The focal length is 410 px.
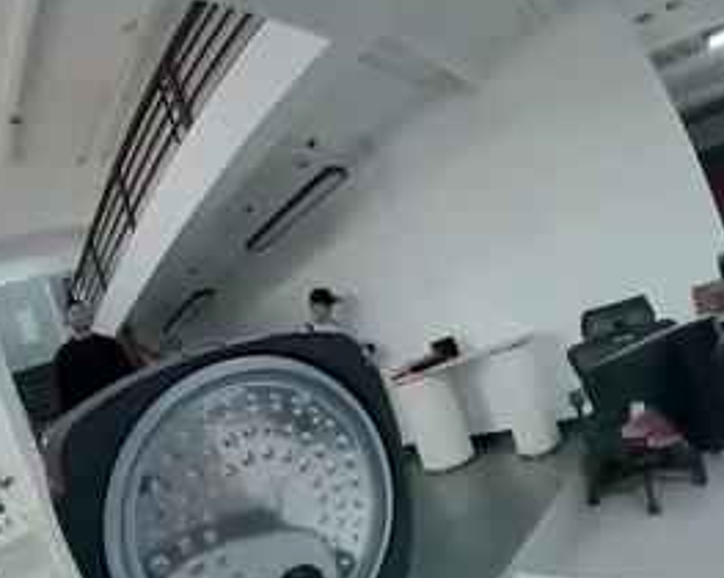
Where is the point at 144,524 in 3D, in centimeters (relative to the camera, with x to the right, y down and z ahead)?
(-13.1, 13.1, 19.8)

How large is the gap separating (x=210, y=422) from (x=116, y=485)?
7.3 cm

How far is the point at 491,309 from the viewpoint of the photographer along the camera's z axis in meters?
2.930

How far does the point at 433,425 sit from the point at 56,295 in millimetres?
6222

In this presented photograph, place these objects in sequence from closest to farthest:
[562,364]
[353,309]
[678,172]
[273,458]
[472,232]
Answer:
[273,458] → [678,172] → [562,364] → [472,232] → [353,309]

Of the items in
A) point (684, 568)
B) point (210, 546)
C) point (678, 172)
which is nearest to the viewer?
point (210, 546)

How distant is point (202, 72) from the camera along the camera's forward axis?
2861 mm

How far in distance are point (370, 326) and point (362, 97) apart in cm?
178.6

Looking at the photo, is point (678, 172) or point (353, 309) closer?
point (678, 172)

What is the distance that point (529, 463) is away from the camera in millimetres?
2298

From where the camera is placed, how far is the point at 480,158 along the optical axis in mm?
2895

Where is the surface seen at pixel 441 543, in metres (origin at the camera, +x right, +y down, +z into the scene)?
(0.399, 1.167, 1.673)

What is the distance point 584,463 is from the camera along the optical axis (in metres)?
2.081

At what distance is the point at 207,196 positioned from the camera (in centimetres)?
281.8

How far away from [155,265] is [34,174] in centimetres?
438.3

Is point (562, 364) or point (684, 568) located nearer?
point (684, 568)

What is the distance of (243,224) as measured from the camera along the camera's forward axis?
3.873 metres

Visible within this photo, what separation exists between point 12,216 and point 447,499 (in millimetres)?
6936

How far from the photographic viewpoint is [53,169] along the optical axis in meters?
5.965

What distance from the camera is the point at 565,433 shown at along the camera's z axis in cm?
256.3

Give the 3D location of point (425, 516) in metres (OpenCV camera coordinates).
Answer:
(0.376, 1.245, 2.062)

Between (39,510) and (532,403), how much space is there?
9.856ft

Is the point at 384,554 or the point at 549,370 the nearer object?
the point at 384,554
